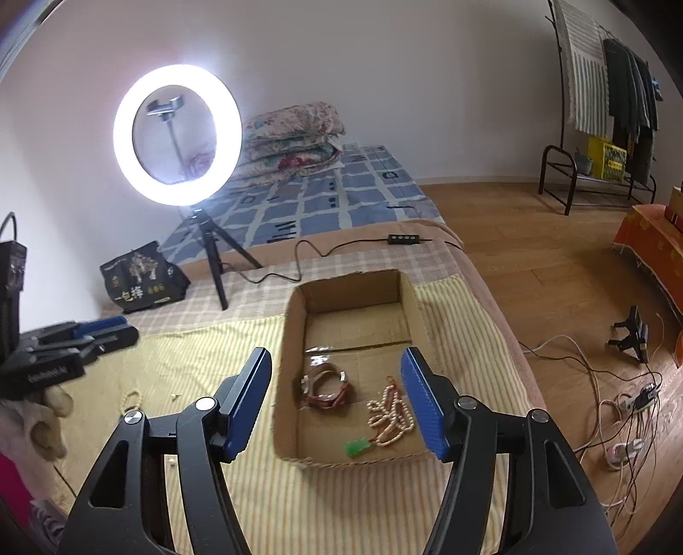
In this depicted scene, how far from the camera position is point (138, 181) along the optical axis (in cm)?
36.0

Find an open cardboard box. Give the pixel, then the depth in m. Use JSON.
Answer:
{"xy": [295, 341], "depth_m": 0.353}

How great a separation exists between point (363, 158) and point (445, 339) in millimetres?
1116

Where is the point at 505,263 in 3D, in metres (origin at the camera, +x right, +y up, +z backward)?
(0.687, 0.082, -0.908)

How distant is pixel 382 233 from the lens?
0.591 m

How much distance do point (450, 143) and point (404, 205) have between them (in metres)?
1.124

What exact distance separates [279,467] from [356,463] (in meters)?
0.116

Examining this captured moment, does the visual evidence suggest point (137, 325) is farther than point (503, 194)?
No

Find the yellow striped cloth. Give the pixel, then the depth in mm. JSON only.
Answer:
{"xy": [341, 503], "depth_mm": 208}

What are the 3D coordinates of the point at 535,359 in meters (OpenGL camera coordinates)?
(0.578, -0.220, -0.579)

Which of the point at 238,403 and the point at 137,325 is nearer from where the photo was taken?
the point at 238,403

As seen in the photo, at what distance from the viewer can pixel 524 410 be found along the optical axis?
0.234 meters

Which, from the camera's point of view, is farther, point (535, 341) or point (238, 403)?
point (535, 341)

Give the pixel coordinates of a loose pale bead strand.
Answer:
[129, 399]

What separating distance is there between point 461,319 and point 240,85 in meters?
1.657

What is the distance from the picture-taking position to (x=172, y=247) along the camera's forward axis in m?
0.836

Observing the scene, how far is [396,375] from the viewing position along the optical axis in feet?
1.038

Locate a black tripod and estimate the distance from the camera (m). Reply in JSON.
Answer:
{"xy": [213, 265], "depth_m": 0.476}

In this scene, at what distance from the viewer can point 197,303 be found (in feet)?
1.696

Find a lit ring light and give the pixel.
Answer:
(177, 134)

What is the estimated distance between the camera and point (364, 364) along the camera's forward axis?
339mm

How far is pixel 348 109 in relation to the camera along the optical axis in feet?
4.304

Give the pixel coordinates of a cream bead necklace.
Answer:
[391, 416]
